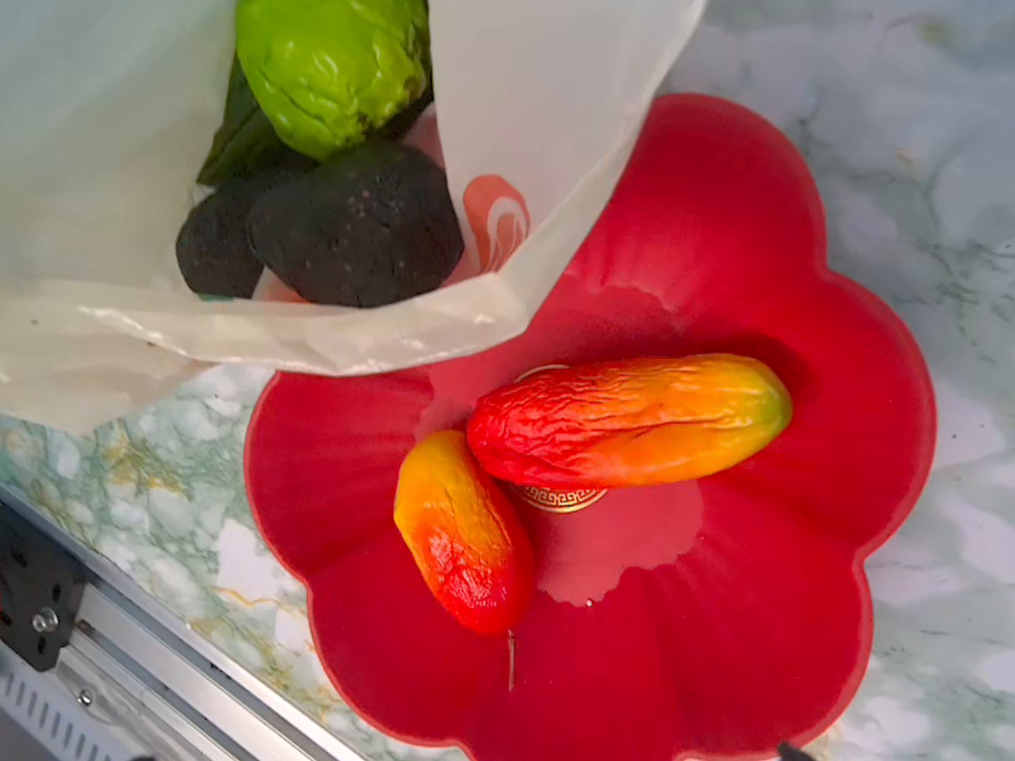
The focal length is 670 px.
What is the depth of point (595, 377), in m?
0.252
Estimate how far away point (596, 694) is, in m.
0.271
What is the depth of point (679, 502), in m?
0.277
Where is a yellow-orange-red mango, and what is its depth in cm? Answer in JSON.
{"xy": [460, 529], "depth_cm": 27.0}
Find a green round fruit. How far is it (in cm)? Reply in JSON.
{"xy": [332, 19], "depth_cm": 22.6}
